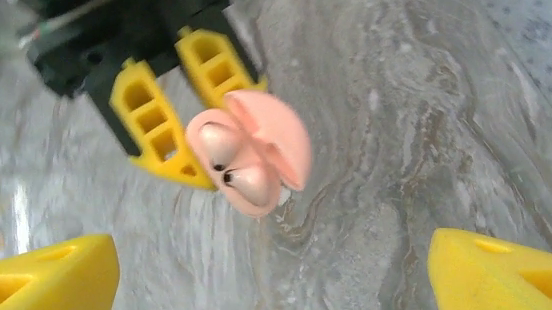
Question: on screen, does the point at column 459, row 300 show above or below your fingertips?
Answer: below

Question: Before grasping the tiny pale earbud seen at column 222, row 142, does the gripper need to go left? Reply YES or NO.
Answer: YES

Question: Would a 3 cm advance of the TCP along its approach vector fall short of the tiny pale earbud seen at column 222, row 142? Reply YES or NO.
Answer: YES

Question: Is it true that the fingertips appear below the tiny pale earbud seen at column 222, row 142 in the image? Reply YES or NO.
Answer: YES

